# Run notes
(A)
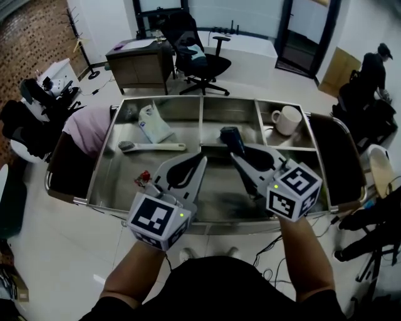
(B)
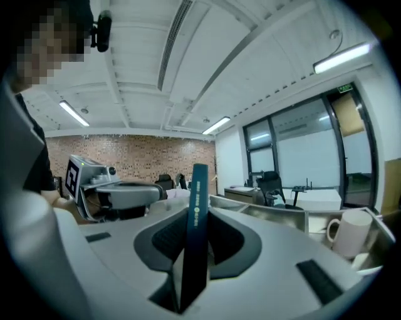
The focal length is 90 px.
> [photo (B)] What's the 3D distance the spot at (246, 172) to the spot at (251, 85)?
It comes to 8.5 feet.
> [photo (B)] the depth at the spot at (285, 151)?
Looks like 6.7 feet.
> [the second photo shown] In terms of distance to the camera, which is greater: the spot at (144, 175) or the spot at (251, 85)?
The spot at (144, 175) is more distant.
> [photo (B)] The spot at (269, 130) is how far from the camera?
Approximately 7.9 feet.
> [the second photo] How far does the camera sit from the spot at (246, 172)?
About 10.0 feet.
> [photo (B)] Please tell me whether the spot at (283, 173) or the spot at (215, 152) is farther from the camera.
The spot at (215, 152) is further.
